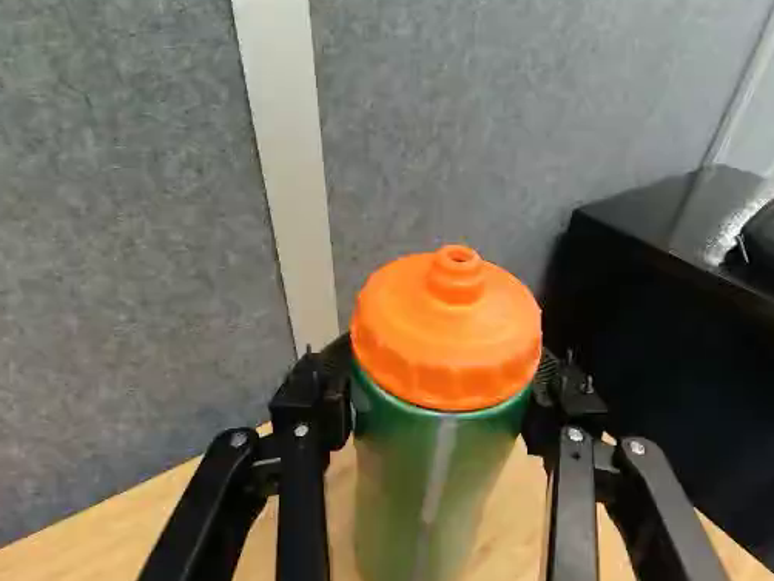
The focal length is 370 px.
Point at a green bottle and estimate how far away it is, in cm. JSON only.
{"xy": [444, 322], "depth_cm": 10.8}
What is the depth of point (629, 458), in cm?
11.7
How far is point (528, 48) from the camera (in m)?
0.320
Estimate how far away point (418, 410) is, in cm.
11.0
